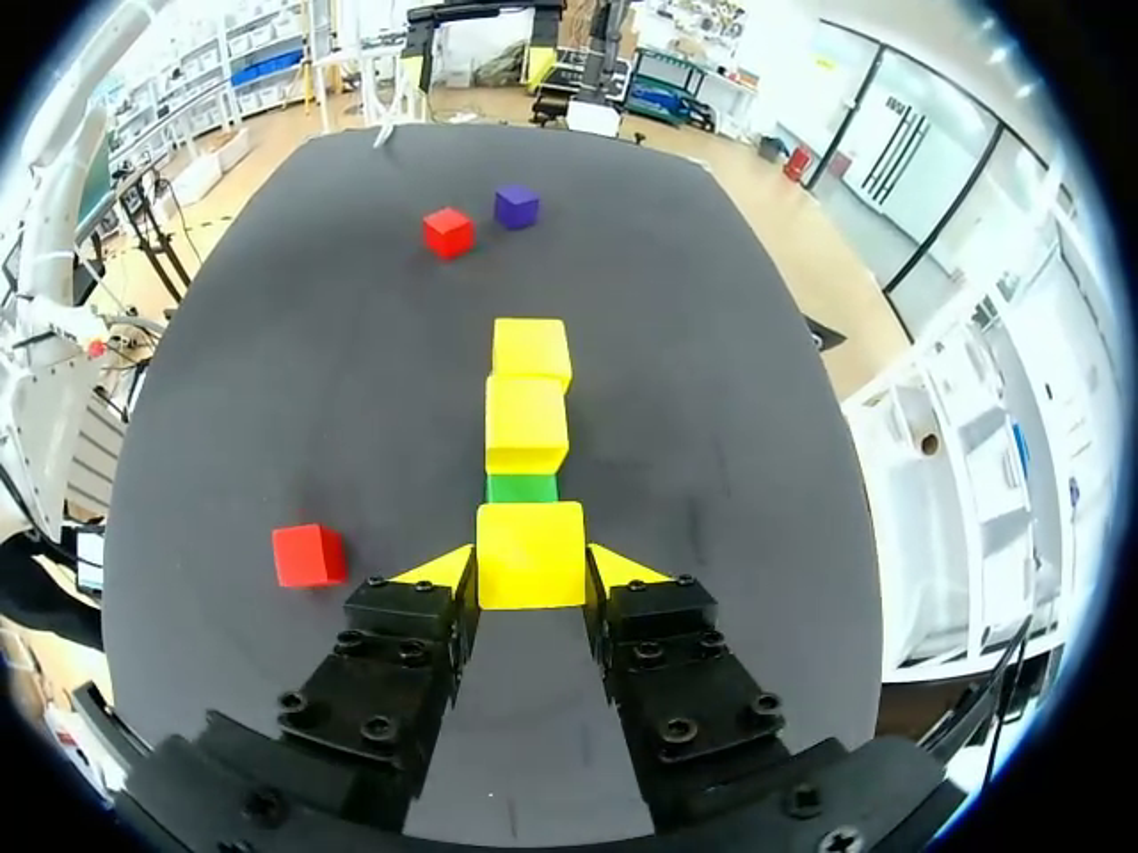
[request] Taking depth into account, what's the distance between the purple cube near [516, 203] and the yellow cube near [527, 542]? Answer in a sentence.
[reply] It comes to 11.8 inches.
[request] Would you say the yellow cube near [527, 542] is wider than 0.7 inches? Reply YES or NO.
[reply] YES
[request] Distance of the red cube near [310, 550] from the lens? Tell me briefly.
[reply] Around 5.9 inches.
